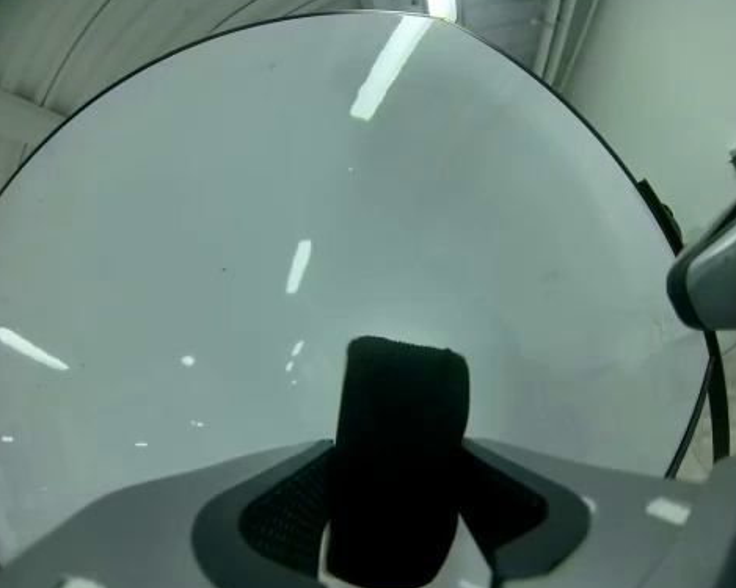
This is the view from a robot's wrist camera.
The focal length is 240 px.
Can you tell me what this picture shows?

A close-up view past a gripper of a large, smooth, pale surface with a curved edge, reflecting bright lights, with a ceiling and wall visible behind it.

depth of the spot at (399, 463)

8.3 cm.

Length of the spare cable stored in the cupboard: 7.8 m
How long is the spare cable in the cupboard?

The spare cable in the cupboard is 7.8 m long.

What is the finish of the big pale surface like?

Smooth and glossy, with light reflections

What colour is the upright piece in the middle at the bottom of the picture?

Black

